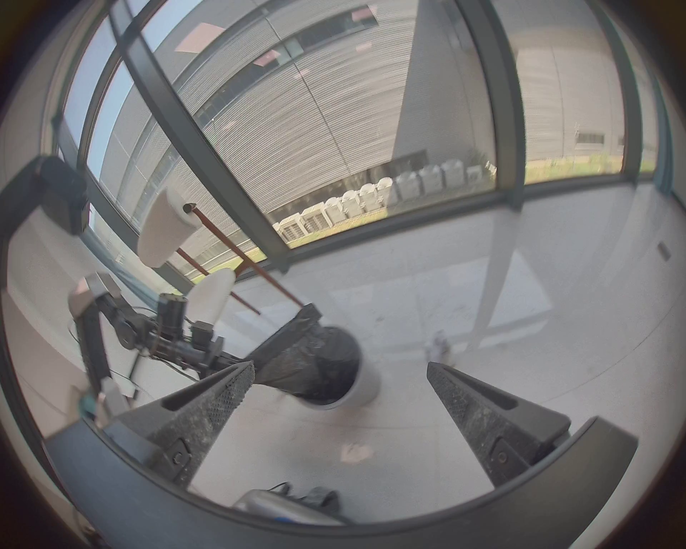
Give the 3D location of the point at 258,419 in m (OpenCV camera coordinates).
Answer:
(-0.367, 0.617, 0.632)

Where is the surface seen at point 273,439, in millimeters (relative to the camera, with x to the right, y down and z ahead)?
(-273, 638, 552)

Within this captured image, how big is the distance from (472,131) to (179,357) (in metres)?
1.269

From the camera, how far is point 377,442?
43.9 cm

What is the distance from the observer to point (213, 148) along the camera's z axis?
2.486 ft

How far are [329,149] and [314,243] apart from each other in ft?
1.954

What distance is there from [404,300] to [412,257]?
0.775ft

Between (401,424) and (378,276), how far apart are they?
609mm

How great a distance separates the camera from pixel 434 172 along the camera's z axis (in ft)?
2.671

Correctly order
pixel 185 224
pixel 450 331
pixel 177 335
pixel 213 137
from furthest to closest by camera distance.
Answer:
pixel 213 137
pixel 450 331
pixel 185 224
pixel 177 335

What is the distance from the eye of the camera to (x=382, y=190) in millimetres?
926

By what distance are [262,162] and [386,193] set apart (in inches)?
26.87

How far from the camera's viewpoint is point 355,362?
0.411m

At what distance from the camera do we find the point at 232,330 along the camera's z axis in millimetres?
1108

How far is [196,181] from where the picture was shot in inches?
33.60

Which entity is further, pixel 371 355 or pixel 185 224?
pixel 371 355

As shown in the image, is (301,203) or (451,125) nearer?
(451,125)

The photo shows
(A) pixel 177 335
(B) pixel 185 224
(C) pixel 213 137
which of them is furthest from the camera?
(C) pixel 213 137

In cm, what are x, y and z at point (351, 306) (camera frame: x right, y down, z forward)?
(3.5, 13.7, 83.0)

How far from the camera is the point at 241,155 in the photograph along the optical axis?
31.85 inches

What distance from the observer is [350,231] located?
1.122m

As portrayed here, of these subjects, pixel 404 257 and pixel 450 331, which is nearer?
pixel 450 331

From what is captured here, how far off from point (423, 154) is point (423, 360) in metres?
0.894
